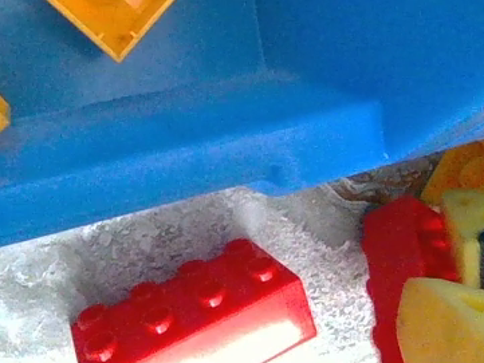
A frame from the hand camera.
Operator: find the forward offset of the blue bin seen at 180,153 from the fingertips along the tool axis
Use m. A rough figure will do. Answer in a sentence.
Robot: The blue bin seen at 180,153 lies ahead of the gripper tips, along the gripper axis, by 0.02m.
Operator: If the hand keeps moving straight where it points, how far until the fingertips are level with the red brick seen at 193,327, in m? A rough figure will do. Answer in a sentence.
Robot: The axial distance from the jaws to the red brick seen at 193,327 is 0.03m.
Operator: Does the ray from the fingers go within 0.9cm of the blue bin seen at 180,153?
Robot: no
